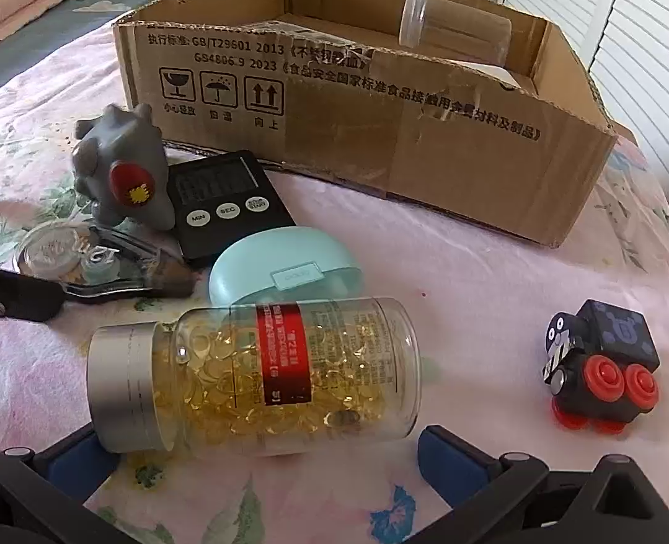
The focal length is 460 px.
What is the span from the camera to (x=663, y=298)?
8.68 inches

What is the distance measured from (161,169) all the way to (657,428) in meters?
0.249

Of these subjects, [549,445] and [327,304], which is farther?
[549,445]

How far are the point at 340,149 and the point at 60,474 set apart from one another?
0.614 feet

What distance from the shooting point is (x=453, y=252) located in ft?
0.719

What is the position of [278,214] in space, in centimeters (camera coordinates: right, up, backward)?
(-2.5, 2.6, -20.7)

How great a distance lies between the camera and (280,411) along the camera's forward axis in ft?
0.384

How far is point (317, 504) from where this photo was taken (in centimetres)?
13.4

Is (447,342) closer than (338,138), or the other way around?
(447,342)

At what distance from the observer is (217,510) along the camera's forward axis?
128 millimetres

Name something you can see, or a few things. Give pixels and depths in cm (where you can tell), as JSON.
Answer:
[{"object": "clear plastic jar", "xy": [456, 28]}, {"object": "black digital timer", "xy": [223, 199], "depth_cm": 21.0}]

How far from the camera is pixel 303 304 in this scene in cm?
13.6

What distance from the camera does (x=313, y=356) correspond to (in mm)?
120

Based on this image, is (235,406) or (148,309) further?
(148,309)

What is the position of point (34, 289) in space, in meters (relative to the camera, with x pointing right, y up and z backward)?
(-0.113, -0.004, -0.149)

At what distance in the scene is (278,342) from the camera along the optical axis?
120mm

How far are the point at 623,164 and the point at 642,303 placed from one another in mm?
170

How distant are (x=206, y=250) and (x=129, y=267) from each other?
3.4cm
